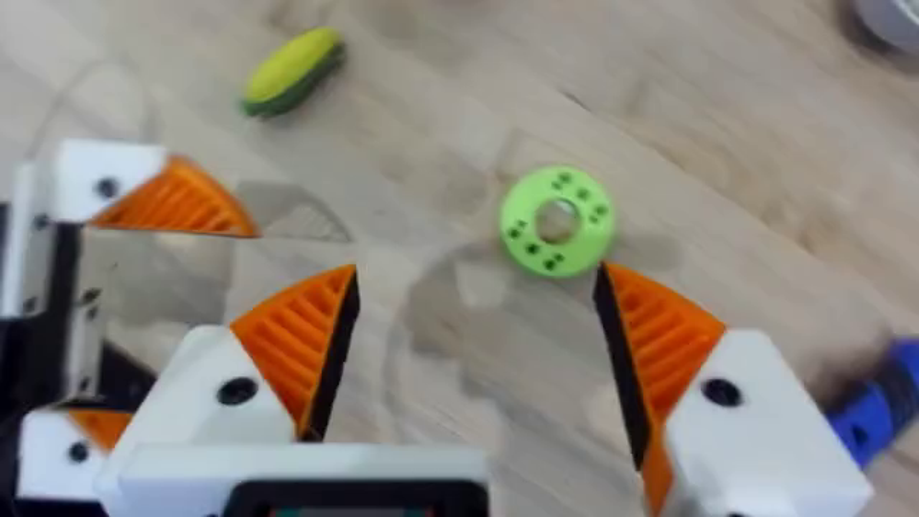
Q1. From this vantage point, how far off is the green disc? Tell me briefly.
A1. The green disc sits about 42.7cm away.

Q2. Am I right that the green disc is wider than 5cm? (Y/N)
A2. Y

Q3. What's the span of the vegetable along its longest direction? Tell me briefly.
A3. Maybe 9.4cm.

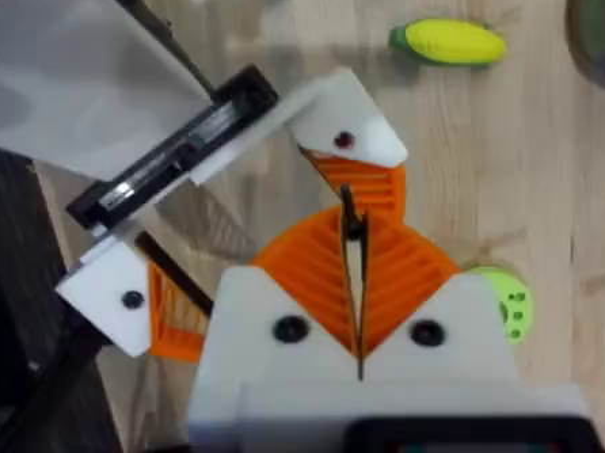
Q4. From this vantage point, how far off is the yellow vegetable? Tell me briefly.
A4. The yellow vegetable sits about 37.4cm away.

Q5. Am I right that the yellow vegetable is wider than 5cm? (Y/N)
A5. N

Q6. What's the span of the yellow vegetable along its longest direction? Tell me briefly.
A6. Maybe 9.1cm.

